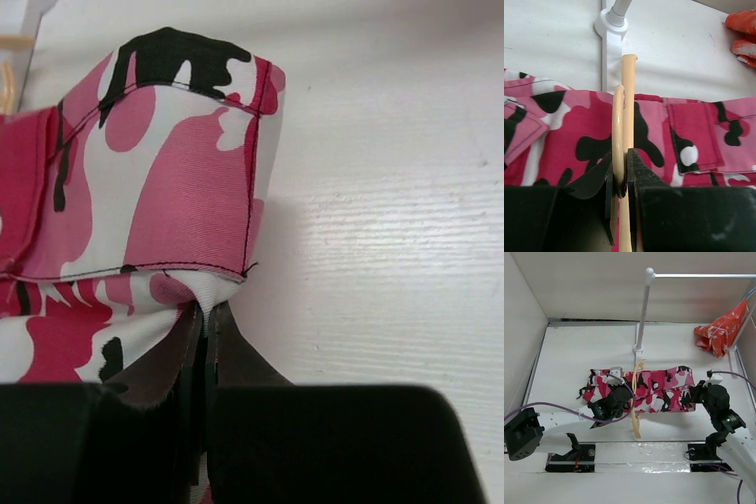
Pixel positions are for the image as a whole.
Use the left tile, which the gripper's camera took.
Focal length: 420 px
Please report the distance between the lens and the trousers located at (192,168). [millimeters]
It's roughly 143 mm from the lens.
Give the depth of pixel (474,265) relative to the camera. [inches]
Pixel (474,265) sits about 9.8 in away.
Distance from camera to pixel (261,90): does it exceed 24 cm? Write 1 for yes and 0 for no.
0
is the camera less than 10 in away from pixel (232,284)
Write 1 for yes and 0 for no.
1
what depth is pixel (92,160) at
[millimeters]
171 mm, roughly.
